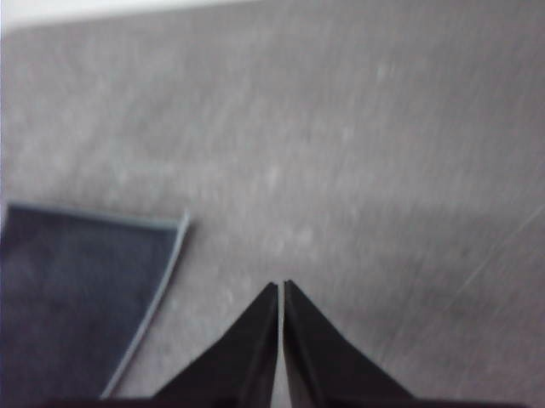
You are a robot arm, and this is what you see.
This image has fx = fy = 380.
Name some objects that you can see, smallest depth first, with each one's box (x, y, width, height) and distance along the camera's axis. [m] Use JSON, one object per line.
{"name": "dark gray cloth", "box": [2, 0, 543, 406], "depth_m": 0.356}
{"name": "dark gray cloth", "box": [1, 205, 182, 203], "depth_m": 0.381}

